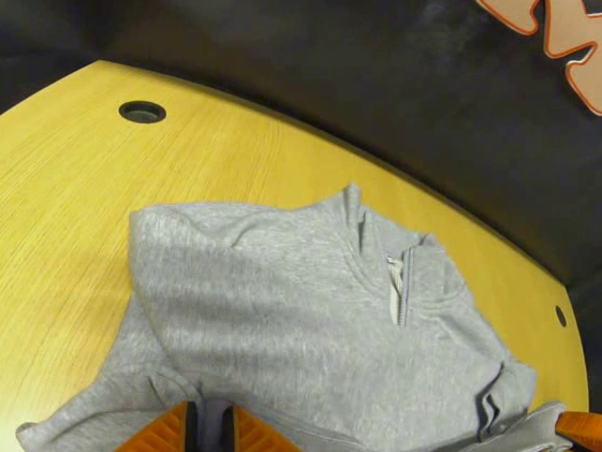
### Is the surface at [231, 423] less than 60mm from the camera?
no

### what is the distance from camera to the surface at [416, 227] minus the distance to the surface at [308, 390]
236mm

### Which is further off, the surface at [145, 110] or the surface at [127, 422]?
the surface at [145, 110]

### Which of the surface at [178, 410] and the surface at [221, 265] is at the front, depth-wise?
the surface at [178, 410]

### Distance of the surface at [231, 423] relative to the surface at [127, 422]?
65mm

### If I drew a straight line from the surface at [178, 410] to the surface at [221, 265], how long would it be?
114mm

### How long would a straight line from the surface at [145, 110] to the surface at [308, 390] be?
346mm

